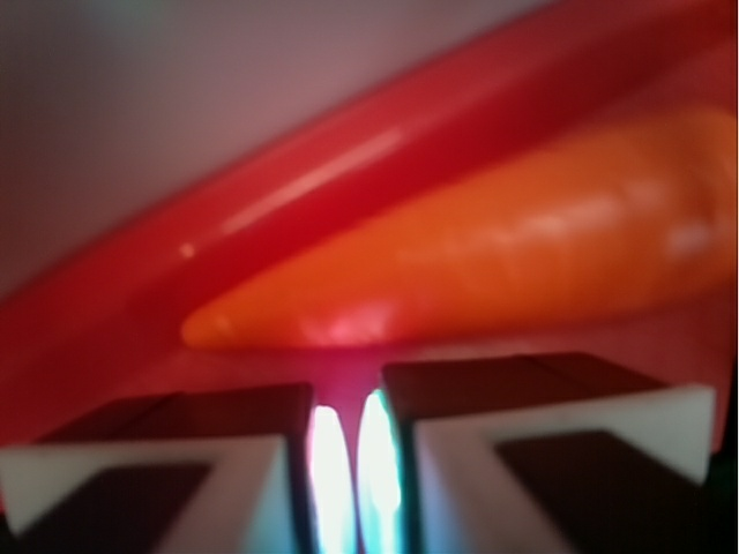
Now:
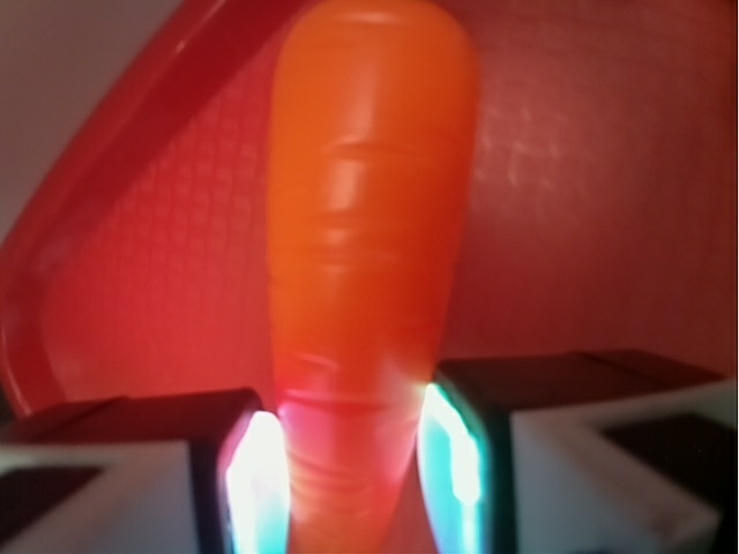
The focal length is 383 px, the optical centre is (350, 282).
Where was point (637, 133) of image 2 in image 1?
out of view
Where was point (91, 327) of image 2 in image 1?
out of view
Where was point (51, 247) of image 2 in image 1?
out of view
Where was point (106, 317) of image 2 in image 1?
out of view
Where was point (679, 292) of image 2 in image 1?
out of view
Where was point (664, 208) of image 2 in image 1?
out of view
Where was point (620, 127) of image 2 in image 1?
out of view
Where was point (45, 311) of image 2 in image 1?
out of view
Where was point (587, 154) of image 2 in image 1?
out of view
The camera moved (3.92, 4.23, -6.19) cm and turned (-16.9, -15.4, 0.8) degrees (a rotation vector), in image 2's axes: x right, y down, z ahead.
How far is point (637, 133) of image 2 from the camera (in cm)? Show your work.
Same point in image 1: out of view, so can't triangulate
Estimated depth ≈ 8.6 cm
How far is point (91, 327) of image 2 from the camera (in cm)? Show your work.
Same point in image 1: out of view, so can't triangulate
Estimated depth ≈ 14.8 cm
